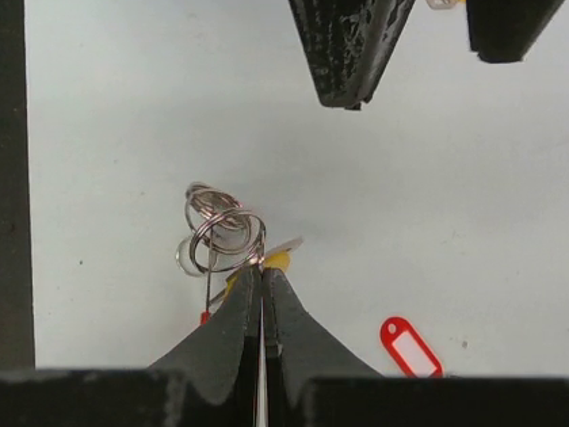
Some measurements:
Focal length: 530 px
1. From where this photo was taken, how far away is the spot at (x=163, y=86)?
Around 30.7 centimeters.
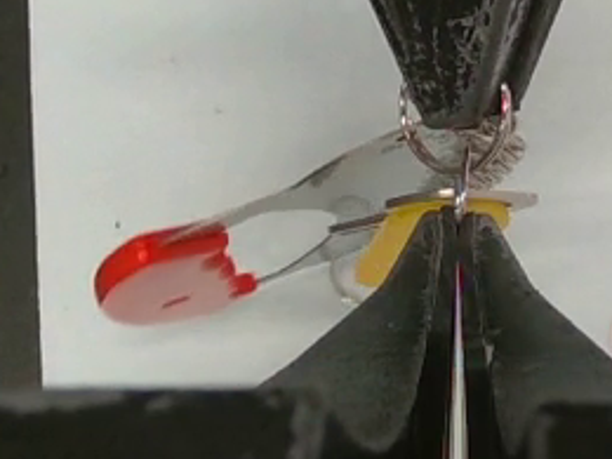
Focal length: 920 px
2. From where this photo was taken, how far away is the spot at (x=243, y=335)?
Around 30.4 centimeters.
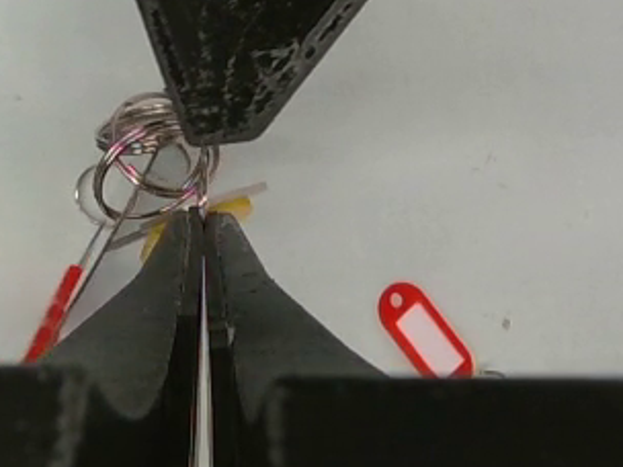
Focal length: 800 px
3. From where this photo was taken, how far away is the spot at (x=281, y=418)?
Around 3.9 centimeters.
